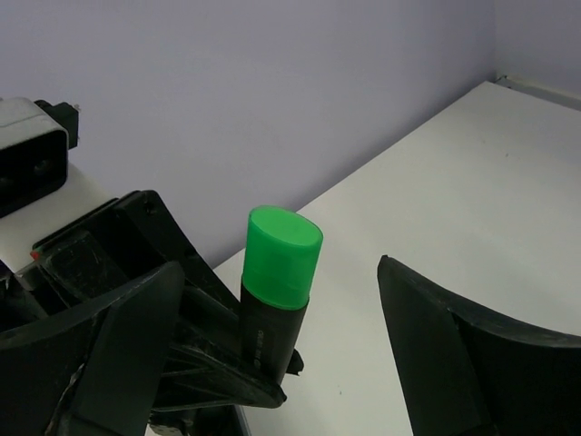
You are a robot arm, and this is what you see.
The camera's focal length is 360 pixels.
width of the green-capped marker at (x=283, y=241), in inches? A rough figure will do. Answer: Around 1 inch across.
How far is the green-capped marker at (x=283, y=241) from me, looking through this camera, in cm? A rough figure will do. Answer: Its depth is about 12 centimetres.
